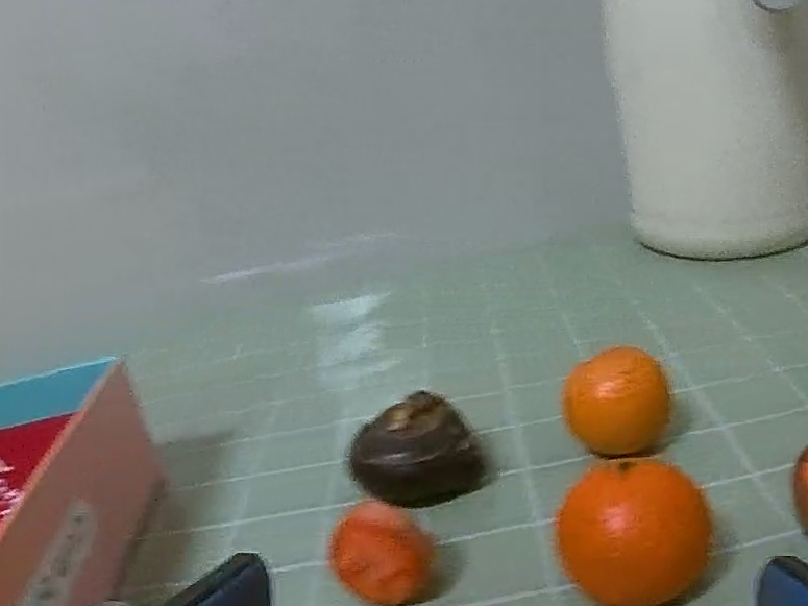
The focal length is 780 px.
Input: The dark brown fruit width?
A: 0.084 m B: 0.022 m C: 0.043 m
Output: C
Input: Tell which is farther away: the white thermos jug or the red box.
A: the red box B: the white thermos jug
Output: B
